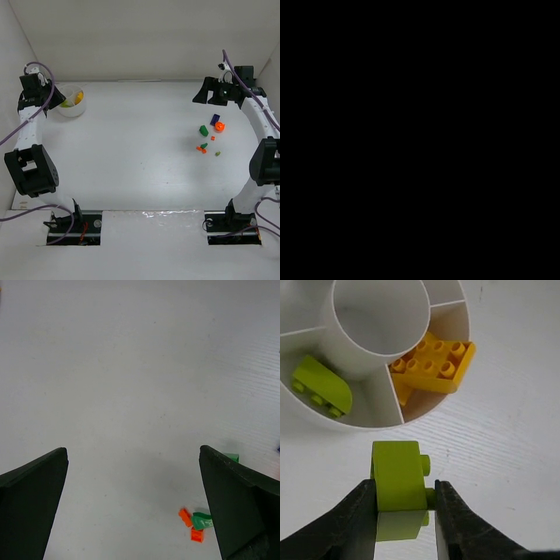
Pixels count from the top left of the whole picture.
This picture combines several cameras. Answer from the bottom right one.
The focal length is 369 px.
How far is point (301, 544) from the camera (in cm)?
8.2
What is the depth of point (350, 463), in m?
0.328
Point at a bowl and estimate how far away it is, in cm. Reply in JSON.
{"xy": [294, 304], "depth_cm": 29.1}
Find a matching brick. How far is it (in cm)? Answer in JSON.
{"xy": [322, 386], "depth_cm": 26.5}
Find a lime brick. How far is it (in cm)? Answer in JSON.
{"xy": [398, 472], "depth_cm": 14.8}
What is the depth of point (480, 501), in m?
0.381
